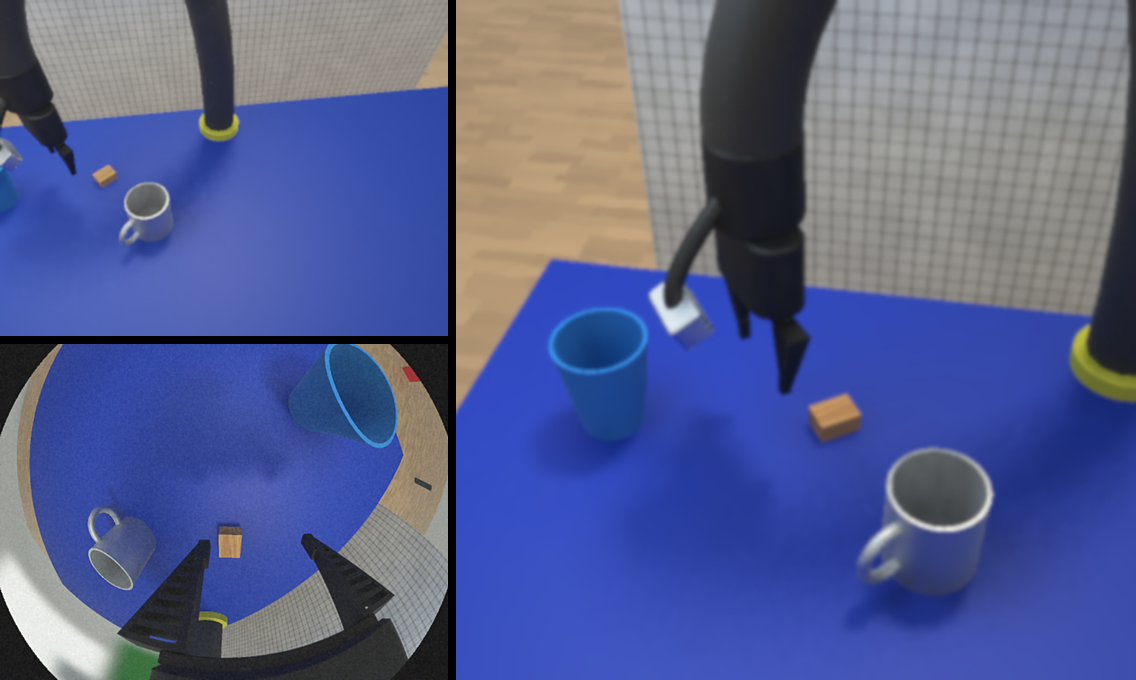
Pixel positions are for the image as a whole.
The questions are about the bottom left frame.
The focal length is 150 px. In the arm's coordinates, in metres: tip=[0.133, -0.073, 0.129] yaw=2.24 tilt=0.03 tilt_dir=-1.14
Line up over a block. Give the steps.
Block: at (229, 541)
Where the gripper would land: (247, 500)
Error right in the picture ≈ -0.021 m
Error up in the picture ≈ -0.046 m
Picture right, in the arm's axes = (cos(yaw), sin(yaw)) = (cos(2.24), sin(2.24)) = (-0.620, 0.784)
Picture up, in the arm's axes = (-sin(yaw), cos(yaw)) = (-0.784, -0.620)
Move = error right × picture right + error up × picture up = -0.021 × (-0.620, 0.784) + (-0.046) × (-0.784, -0.620) = (0.049, 0.012) m
New position = tip + move = (0.133, -0.073) + (0.049, 0.012) = (0.182, -0.061) m
Length of the move = √(0.049² + 0.012²) = 0.050 m
Lined up before the move (within 0.02 m)? 0.050 ≥ 0.02, so no
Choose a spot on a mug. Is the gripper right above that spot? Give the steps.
Mug: at (121, 547)
Where the gripper would land: (247, 500)
Error right in the picture ≈ -0.145 m
Error up in the picture ≈ -0.028 m
Picture right, in the arm's axes = (cos(yaw), sin(yaw)) = (cos(2.24), sin(2.24)) = (-0.620, 0.784)
Picture up, in the arm's axes = (-sin(yaw), cos(yaw)) = (-0.784, -0.620)
Move = error right × picture right + error up × picture up = -0.145 × (-0.620, 0.784) + (-0.028) × (-0.784, -0.620) = (0.112, -0.096) m
New position = tip + move = (0.133, -0.073) + (0.112, -0.096) = (0.245, -0.169) m
Length of the move = √(0.112² + (-0.096)²) = 0.148 m
Lined up (within 0.02 m)? 0.148 ≥ 0.02, so no
